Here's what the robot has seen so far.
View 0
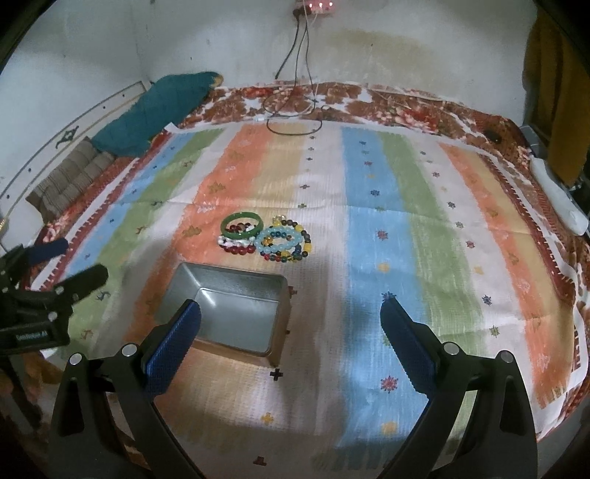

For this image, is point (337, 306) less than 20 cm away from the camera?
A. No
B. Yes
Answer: A
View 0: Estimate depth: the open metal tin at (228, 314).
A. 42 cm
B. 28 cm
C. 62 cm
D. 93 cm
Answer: B
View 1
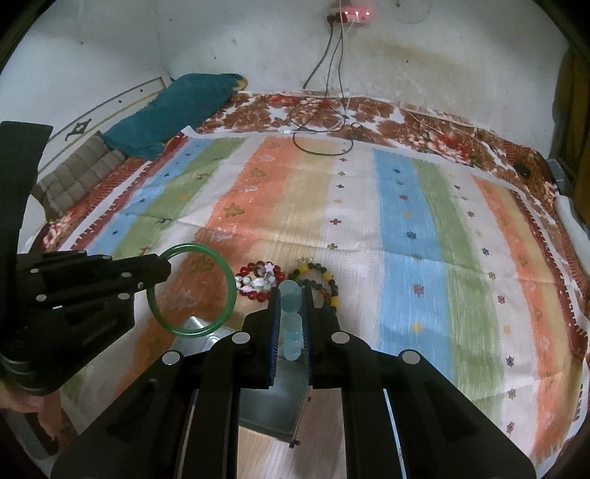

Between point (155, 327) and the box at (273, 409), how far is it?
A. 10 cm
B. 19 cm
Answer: B
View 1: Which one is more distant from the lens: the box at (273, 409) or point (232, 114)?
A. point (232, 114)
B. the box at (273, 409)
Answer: A
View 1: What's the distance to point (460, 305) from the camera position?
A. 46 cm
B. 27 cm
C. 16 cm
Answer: B
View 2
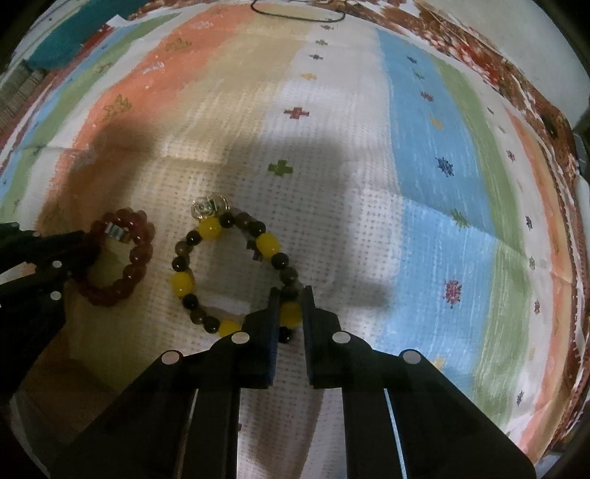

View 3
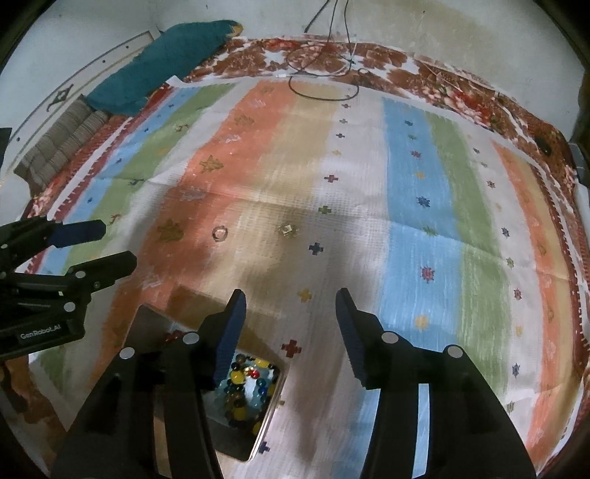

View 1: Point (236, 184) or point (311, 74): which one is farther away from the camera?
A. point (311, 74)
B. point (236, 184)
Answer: A
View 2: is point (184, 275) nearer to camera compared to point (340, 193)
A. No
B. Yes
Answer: B
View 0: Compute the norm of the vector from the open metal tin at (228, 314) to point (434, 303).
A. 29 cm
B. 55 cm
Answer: A
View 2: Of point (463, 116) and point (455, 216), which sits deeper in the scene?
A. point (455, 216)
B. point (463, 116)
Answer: B
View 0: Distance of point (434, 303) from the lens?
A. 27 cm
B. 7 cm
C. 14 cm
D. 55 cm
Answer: A
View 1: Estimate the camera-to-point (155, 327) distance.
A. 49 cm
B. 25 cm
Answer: B
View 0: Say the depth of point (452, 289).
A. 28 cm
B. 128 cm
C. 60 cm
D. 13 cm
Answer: A
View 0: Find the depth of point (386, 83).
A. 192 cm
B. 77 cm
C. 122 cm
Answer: B
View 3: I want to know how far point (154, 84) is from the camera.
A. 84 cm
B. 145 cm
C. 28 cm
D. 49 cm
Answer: D
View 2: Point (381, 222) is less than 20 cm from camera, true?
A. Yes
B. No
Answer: A
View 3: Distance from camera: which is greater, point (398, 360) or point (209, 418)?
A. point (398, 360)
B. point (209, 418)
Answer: B
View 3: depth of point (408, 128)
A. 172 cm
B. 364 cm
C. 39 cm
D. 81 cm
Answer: C
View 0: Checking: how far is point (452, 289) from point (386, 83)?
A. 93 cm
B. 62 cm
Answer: A
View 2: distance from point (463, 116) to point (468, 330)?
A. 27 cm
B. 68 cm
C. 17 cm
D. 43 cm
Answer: A
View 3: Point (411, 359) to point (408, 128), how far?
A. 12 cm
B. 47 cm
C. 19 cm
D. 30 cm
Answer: B
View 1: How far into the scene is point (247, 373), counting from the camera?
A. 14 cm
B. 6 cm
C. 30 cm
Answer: B
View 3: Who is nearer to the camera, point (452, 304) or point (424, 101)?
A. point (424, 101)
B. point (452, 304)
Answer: B
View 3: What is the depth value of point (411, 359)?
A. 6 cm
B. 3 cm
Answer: A
